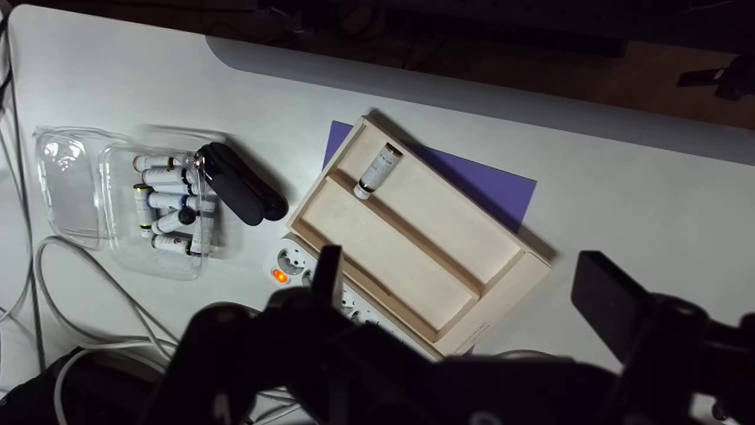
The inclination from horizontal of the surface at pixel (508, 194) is 1 degree.
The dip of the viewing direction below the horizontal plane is 68 degrees.
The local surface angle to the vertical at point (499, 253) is 86 degrees.
